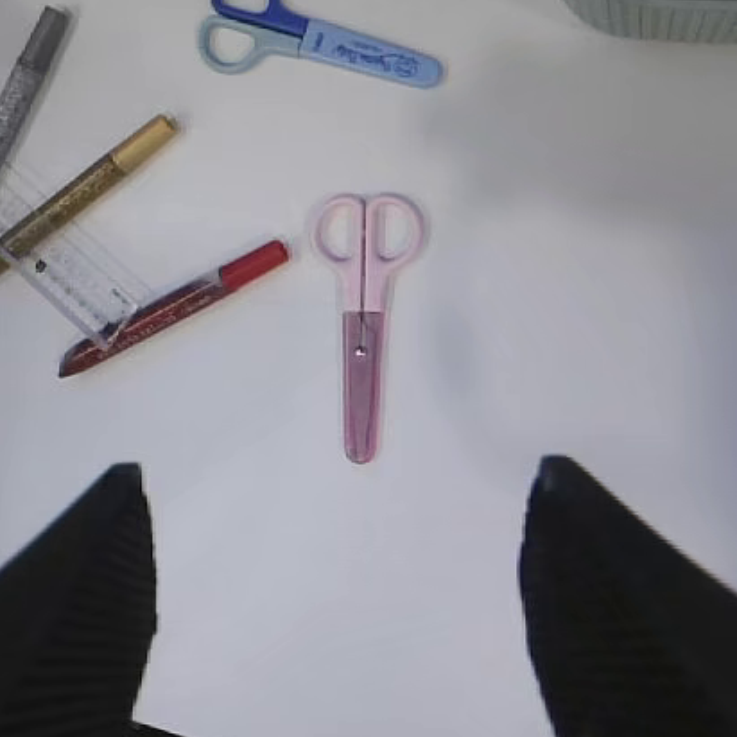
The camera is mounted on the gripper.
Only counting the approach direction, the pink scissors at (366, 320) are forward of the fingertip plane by 26.4 centimetres.
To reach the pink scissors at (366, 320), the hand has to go right.
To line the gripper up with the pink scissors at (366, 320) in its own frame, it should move 2.0 centimetres to the right and 10.3 centimetres down.
